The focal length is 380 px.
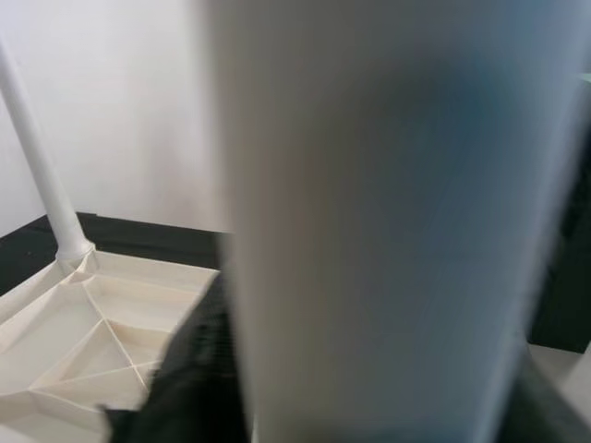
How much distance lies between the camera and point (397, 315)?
0.060 meters

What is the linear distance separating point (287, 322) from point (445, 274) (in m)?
0.027

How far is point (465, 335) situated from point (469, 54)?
0.042 m

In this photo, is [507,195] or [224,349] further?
[224,349]

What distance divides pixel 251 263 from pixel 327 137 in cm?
2.5

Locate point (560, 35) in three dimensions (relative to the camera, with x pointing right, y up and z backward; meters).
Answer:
(0.031, 0.022, -0.045)

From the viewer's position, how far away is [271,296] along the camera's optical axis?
64 millimetres

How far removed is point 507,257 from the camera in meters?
0.054

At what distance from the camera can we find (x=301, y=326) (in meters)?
0.063

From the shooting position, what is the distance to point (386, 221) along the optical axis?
2.12 inches

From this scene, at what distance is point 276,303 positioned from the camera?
6.3 cm

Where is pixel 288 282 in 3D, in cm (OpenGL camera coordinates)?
(-0.2, -1.0, -6.1)

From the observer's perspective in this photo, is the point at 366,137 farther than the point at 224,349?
No

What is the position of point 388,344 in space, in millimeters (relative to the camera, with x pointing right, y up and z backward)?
(15, -21, -62)

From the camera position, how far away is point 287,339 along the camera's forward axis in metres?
0.065

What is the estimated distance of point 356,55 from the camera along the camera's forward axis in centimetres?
4.8

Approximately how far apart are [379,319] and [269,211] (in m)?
0.025

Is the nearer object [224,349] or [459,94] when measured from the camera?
[459,94]

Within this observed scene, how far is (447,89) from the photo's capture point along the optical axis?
0.158 ft

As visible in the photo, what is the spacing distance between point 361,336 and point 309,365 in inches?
0.45
